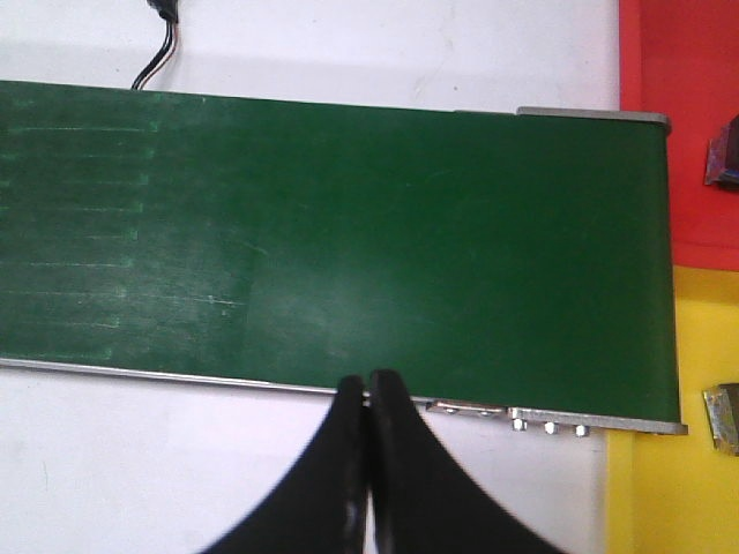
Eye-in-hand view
What depth does the camera see the red plastic tray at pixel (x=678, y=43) at? Answer in a sentence.
The photo places the red plastic tray at a depth of 15.1 inches.
How far to the side of the end effector does the red plastic tray lie? Answer in a sentence.
Taken left-right from the claw, the red plastic tray is located 8.0 inches to the right.
Up or down in my own frame, to aim at the red plastic tray? Answer in a sentence.
In the camera picture, the jaws need to travel toward the red plastic tray by going up.
